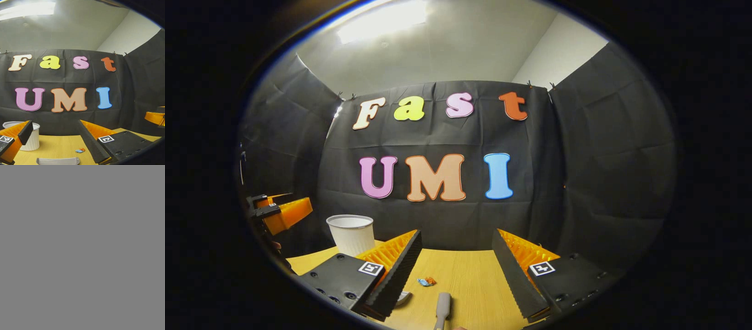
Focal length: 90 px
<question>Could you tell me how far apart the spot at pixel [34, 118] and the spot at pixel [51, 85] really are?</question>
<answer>approximately 0.344 m</answer>
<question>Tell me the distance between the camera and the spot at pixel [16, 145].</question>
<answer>approximately 0.053 m</answer>
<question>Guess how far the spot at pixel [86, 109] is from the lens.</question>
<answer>approximately 0.734 m</answer>
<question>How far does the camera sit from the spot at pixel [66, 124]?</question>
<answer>approximately 0.637 m</answer>
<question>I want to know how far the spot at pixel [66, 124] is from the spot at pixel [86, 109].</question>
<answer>approximately 0.224 m</answer>
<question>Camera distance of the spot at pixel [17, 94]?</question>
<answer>approximately 0.602 m</answer>
